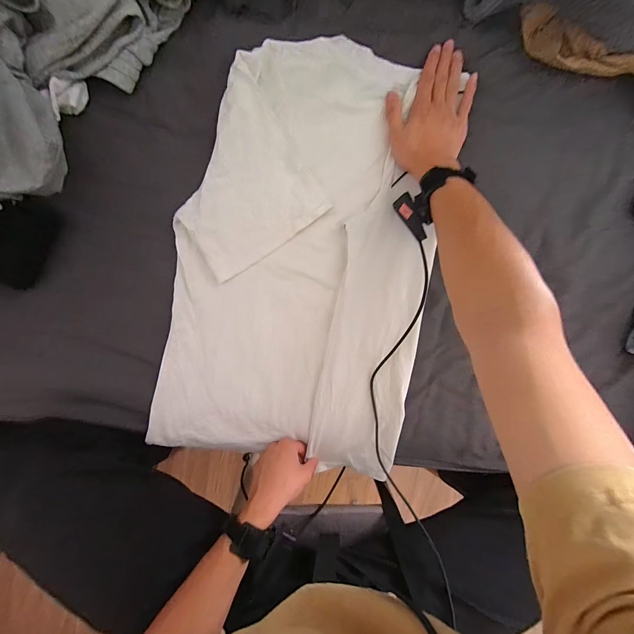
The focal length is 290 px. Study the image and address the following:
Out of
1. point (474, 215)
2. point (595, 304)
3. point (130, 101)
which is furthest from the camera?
point (595, 304)

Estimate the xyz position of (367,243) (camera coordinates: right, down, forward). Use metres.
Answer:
(0.079, -0.114, 0.449)

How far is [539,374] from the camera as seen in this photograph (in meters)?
0.218

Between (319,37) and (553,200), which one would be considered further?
(553,200)

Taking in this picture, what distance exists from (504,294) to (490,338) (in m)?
0.043

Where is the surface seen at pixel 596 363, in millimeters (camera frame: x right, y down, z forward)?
(466, 77, 480)

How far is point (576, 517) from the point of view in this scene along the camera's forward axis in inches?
6.70

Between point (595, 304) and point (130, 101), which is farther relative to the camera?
point (595, 304)

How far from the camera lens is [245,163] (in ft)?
1.423

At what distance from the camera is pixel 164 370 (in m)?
0.461

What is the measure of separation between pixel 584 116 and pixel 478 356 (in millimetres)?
465

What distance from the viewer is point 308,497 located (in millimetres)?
961

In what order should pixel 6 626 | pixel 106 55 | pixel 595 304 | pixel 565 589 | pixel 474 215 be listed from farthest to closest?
pixel 6 626, pixel 595 304, pixel 106 55, pixel 474 215, pixel 565 589

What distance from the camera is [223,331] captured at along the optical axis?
0.483 metres

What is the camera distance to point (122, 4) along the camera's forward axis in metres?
0.347

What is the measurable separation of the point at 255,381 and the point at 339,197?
330 millimetres

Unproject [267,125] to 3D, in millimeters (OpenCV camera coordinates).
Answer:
(-72, -279, 419)

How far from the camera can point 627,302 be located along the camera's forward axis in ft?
1.608

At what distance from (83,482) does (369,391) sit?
433mm

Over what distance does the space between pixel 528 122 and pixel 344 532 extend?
2.484ft

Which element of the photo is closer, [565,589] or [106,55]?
[565,589]

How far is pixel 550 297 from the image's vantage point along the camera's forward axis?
254mm

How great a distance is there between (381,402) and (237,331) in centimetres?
27.4
